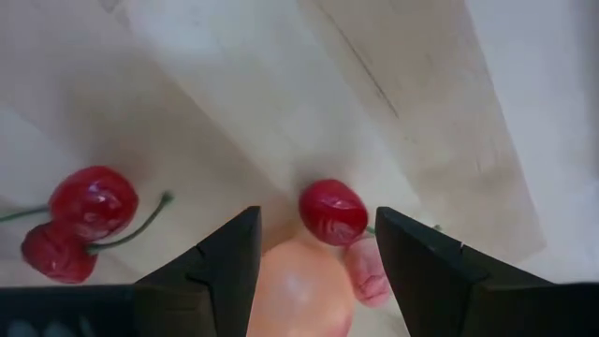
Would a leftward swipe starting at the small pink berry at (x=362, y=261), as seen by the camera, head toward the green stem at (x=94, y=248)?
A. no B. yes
B. yes
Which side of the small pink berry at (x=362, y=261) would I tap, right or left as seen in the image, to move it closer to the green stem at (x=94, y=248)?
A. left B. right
B. right
